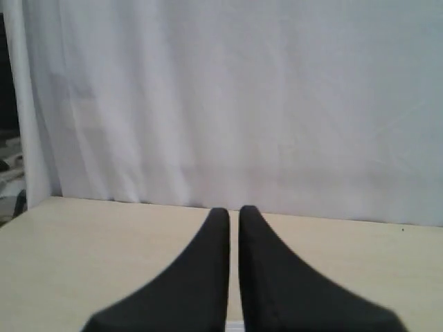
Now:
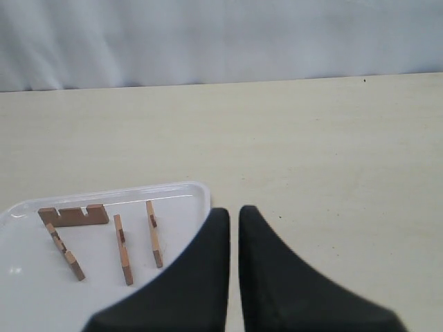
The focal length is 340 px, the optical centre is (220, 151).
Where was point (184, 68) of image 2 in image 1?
[241, 197]
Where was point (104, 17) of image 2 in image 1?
[183, 154]
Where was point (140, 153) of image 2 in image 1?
hidden
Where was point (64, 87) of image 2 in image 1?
[140, 201]
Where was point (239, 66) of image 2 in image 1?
[289, 202]
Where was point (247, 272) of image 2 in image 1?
on the gripper
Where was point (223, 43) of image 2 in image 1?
[276, 183]
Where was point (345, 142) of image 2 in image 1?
[383, 296]
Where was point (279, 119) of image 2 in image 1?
[323, 260]
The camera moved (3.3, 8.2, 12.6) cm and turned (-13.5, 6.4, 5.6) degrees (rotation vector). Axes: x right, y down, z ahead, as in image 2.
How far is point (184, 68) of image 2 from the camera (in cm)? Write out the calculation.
Same point in image 1: (241, 197)
Lens distortion: small
With the camera's turn undone = (241, 197) rotated by (13.5, -6.4, -5.6) degrees = (203, 116)
Disparity in y = 116 - 68 = 48 px
Pixels from centre = 116 - 151 = -35 px
Depth = (focal length * move down - pixels from centre * move ahead) / disparity = (340 * 8.2 - (-35) * 12.6) / 48 = (2788 - (-441)) / 48 = 3229 / 48 = 67.3 cm
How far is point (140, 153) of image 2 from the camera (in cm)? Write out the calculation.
Same point in image 1: hidden, so can't triangulate
Depth by eye ≈ 50.5 cm
